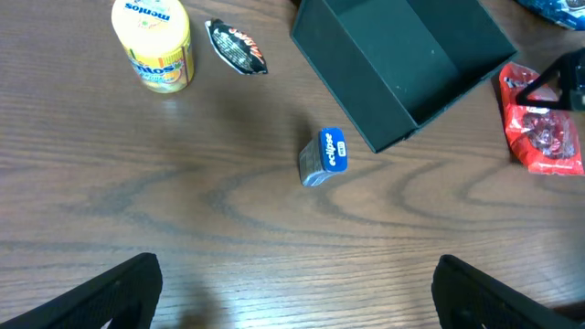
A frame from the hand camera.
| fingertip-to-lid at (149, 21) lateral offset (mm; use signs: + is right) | -111 |
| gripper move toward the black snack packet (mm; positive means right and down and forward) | [-66, -47, +277] |
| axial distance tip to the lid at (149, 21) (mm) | 180 |
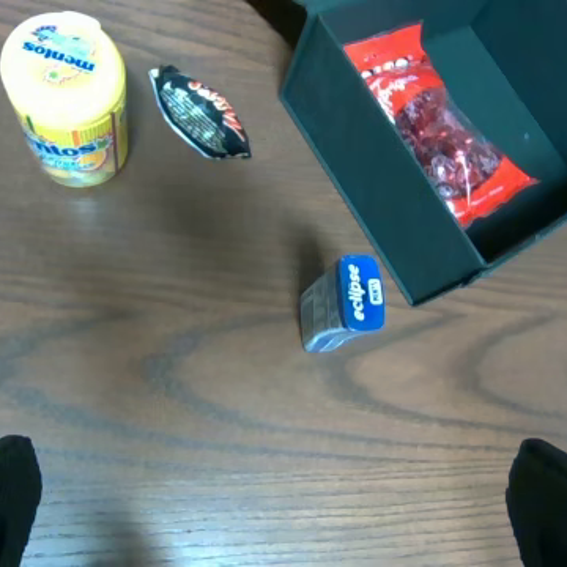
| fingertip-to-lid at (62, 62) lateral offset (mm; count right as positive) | -96 |
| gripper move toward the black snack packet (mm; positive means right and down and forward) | [-47, -27, +276] |
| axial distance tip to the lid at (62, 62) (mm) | 186 |
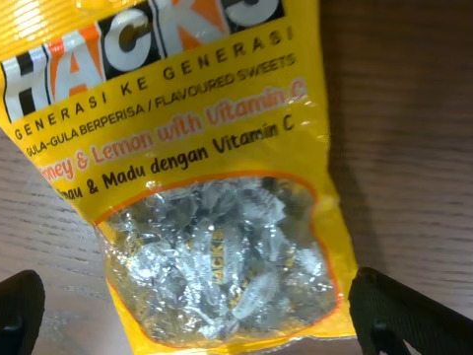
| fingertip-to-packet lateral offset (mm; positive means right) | -11 |
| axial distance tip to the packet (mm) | 19 |
